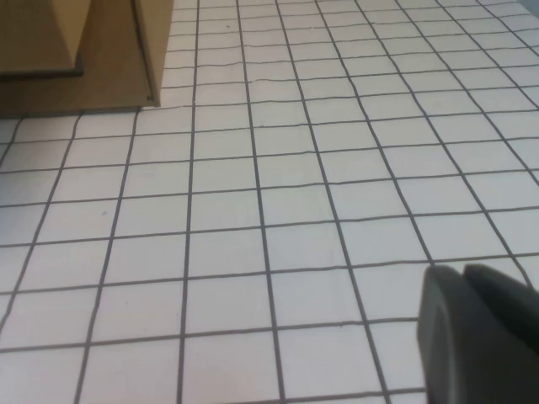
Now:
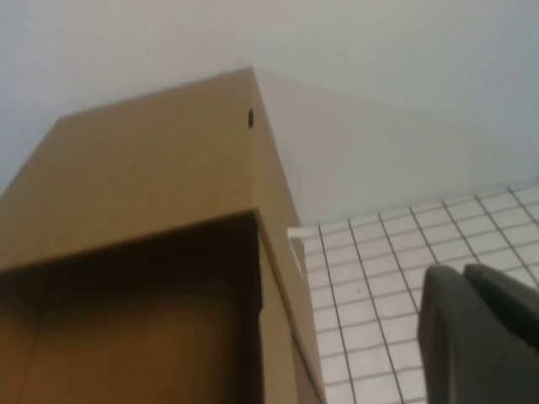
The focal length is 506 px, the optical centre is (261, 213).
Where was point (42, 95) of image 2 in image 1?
out of view
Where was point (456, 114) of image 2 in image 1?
out of view
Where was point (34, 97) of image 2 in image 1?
out of view
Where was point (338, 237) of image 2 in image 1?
out of view
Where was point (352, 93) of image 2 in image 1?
out of view
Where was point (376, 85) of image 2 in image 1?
out of view
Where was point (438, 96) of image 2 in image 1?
out of view
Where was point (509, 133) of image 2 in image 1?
out of view
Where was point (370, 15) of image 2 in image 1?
out of view
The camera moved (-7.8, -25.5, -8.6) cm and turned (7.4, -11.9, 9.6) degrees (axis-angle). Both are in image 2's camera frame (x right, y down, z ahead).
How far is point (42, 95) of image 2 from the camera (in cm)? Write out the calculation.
In image 1: out of view, so can't triangulate
Estimated depth: about 71.9 cm
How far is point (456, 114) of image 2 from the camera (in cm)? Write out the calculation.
In image 1: out of view, so can't triangulate
Estimated depth: about 72.0 cm
